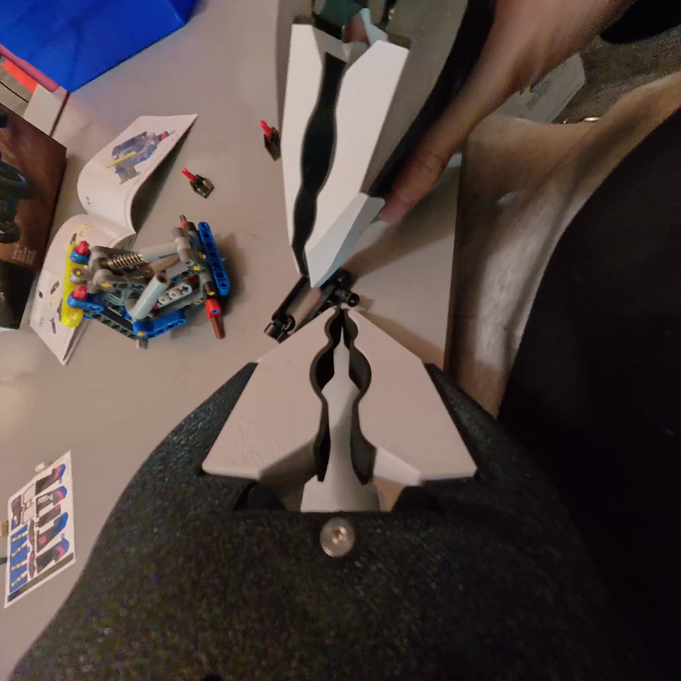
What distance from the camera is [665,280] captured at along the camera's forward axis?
86 mm

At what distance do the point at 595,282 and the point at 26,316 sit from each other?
0.49 meters

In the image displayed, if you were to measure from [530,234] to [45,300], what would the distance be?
1.401 feet

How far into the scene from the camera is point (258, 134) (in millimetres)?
231

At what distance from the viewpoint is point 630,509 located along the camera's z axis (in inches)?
3.15

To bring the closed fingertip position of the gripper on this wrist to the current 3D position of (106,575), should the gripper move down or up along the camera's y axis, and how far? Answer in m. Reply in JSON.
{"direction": "down", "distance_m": 0.054}

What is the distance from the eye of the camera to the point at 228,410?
0.08m

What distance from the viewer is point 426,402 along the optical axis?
82 mm

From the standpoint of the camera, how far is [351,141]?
0.10 m

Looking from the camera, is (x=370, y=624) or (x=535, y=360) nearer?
(x=370, y=624)

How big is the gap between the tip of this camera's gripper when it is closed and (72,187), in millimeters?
426

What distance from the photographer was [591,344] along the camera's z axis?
100 millimetres

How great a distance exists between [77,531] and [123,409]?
0.284ft

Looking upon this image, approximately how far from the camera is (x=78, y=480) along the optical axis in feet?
0.70

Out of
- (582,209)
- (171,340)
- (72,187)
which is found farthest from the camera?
(72,187)

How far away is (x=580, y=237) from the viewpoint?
0.382ft

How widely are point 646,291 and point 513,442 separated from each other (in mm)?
69

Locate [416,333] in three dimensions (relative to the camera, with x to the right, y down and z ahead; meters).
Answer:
(0.038, -0.004, 0.141)

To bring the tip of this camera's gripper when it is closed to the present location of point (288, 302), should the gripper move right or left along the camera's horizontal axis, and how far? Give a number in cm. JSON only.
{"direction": "left", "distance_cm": 3.1}

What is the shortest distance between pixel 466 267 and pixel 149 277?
7.71 inches

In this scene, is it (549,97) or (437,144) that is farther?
(549,97)

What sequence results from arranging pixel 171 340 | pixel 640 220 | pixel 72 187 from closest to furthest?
pixel 640 220 → pixel 171 340 → pixel 72 187

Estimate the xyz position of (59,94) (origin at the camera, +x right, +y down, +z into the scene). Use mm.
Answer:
(-461, -403, 468)

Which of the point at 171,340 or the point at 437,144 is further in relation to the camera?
the point at 171,340

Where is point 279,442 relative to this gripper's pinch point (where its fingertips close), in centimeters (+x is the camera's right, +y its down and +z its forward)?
(-1.5, 4.0, -8.2)

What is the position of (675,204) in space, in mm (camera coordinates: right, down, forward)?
(108, -44, 92)

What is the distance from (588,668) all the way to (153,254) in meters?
0.21
